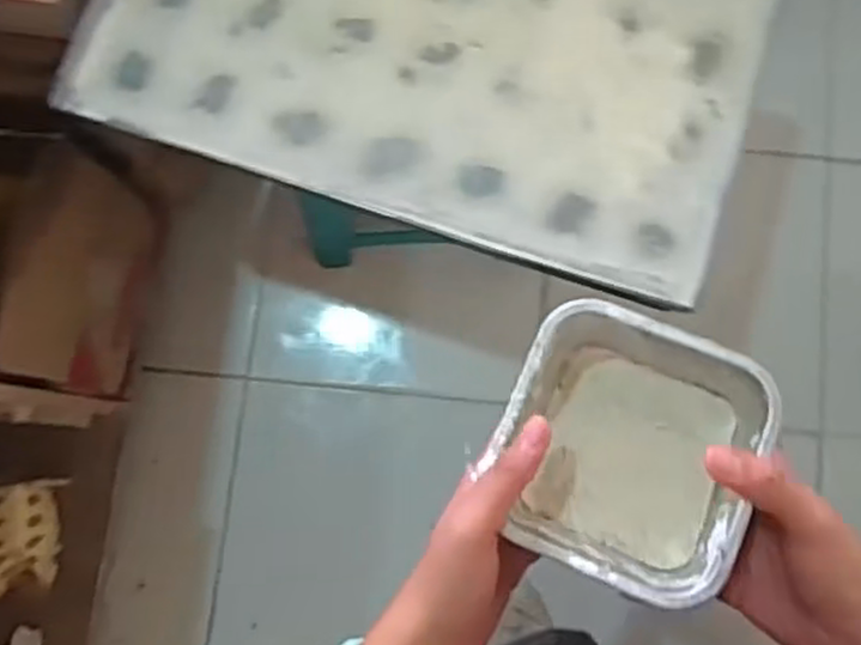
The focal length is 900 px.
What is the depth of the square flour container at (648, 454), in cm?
45.0
